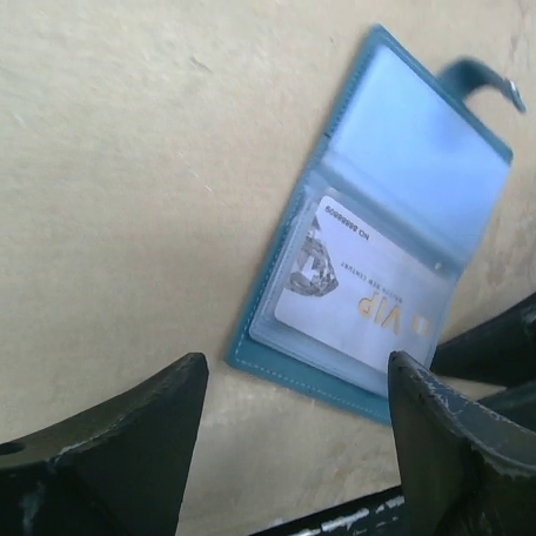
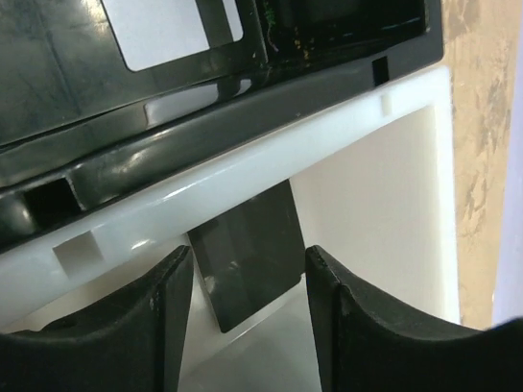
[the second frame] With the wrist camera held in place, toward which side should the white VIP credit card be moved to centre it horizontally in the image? right
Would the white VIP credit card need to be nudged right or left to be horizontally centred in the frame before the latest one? left
